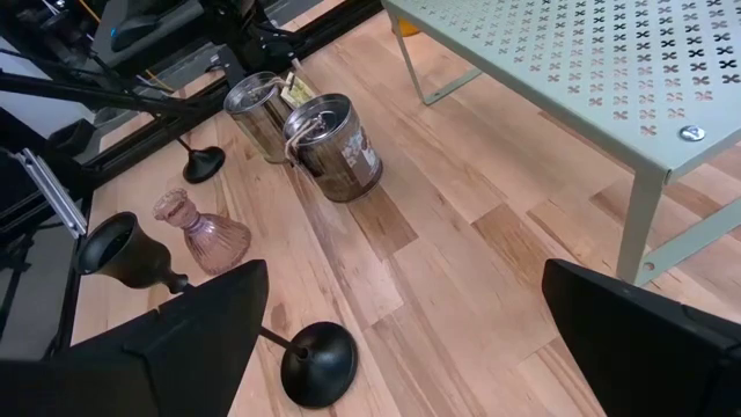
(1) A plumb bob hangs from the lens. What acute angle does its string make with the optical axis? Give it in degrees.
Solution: Roughly 43 degrees.
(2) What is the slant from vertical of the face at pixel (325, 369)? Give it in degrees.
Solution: Roughly 63 degrees.
